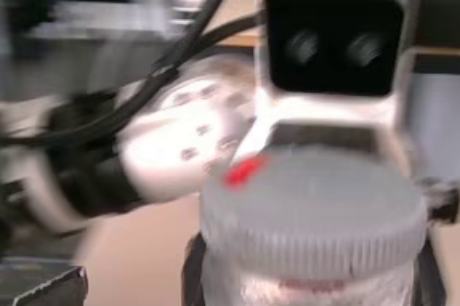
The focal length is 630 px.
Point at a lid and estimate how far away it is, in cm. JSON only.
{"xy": [298, 212], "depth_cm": 11.5}
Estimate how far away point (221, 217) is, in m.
0.116
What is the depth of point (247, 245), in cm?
11.0
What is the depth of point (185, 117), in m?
0.287
